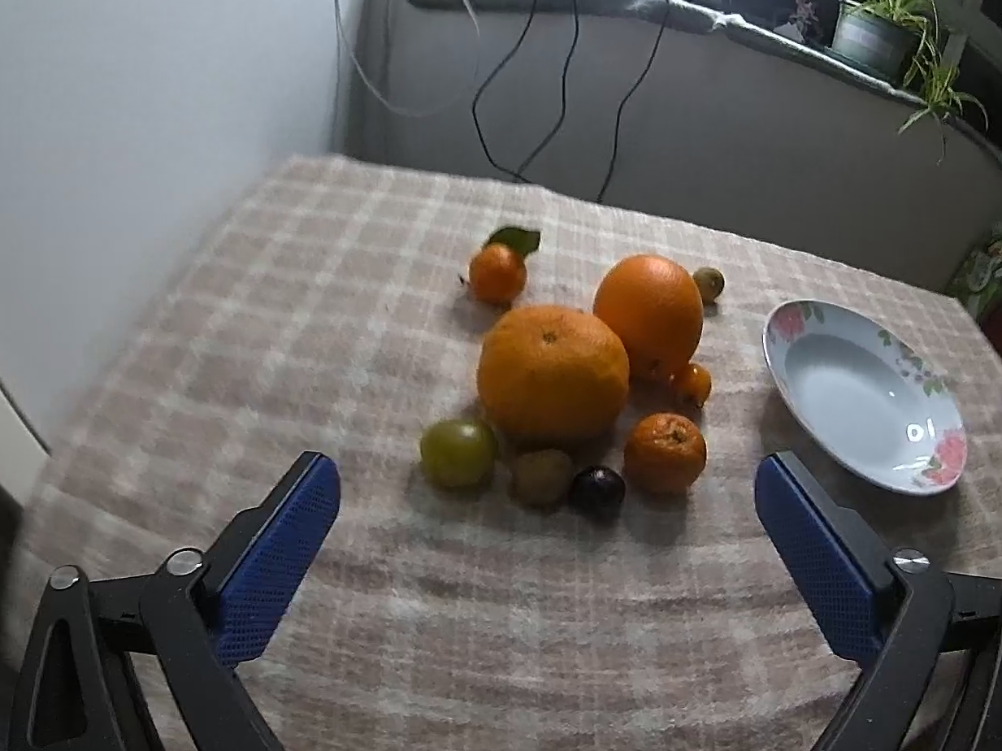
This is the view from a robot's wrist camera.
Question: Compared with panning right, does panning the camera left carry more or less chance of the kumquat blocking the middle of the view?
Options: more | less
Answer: less

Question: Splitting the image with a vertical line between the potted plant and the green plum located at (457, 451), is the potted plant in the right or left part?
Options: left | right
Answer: right

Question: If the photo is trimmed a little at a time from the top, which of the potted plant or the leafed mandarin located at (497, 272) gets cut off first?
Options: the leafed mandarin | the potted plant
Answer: the potted plant

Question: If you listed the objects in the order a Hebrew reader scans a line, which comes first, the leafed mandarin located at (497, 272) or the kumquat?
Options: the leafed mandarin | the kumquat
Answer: the kumquat

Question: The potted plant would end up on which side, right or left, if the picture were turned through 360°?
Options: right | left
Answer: right

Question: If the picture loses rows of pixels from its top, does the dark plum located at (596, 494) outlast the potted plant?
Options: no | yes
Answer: yes

